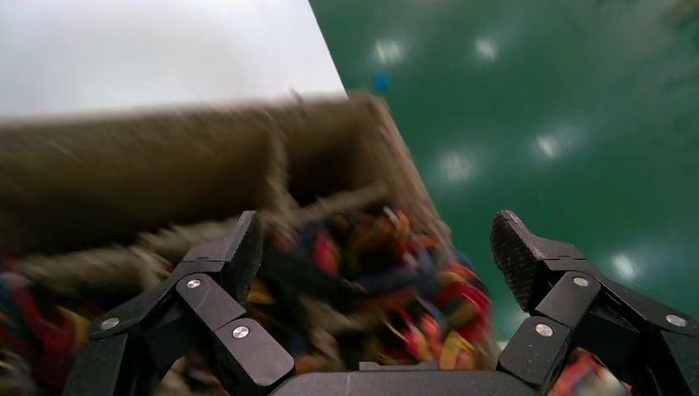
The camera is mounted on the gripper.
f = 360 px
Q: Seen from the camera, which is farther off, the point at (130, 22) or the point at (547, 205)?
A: The point at (547, 205).
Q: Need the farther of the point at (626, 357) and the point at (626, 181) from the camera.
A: The point at (626, 181).
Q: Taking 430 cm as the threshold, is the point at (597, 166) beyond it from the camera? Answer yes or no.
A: No.
